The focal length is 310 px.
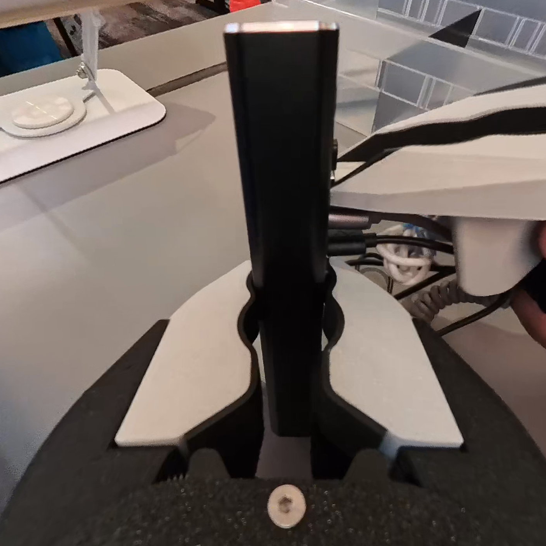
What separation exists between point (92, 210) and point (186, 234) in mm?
91

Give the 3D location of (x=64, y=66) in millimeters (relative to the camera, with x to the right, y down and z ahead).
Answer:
(-283, -280, 465)

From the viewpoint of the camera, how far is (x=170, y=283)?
24.1cm

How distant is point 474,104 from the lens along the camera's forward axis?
0.113 metres

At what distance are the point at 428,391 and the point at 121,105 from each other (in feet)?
1.463

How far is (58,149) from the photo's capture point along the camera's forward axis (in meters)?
0.340

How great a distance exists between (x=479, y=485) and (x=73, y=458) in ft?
0.243

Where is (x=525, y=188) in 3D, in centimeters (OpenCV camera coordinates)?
(6.6, -2.2, 7.8)

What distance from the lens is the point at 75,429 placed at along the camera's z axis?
6.5 centimetres

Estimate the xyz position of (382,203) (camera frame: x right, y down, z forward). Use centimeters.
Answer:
(3.5, -2.1, 9.7)

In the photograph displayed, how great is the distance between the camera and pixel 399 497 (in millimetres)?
47

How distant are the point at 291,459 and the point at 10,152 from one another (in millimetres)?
392

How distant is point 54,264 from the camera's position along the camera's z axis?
10.06 inches

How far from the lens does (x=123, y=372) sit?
0.077 metres

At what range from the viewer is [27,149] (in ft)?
1.120

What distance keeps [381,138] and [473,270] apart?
5.7cm

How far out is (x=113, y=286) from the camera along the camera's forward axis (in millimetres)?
241

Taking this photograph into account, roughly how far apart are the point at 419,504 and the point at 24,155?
1.389 ft
